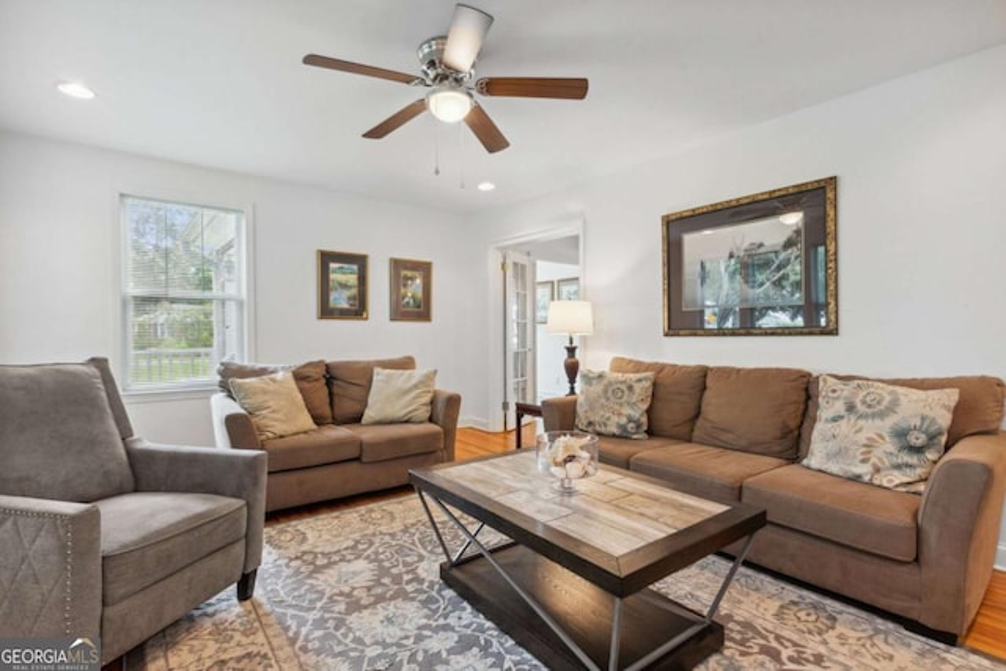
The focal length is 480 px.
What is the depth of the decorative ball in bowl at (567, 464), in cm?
182.4
